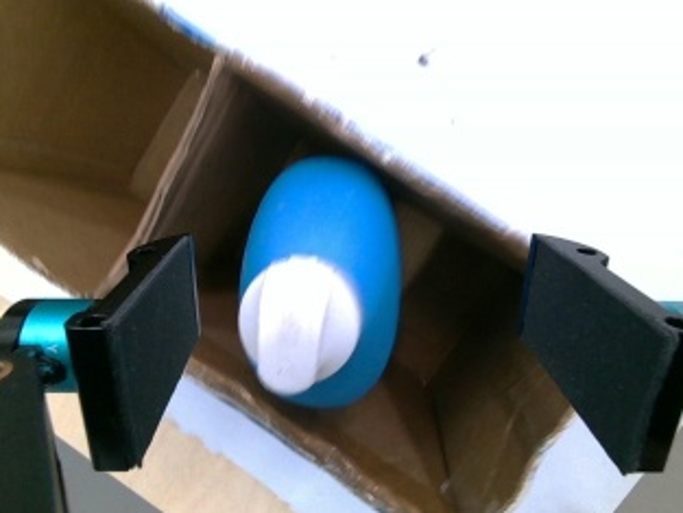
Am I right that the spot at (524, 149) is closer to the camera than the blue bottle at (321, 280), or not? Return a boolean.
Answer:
False
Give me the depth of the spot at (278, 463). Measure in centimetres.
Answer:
33.0 cm.
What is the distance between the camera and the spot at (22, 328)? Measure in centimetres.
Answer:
7.5 cm.
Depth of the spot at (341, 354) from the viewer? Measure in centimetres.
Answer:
12.3 cm.
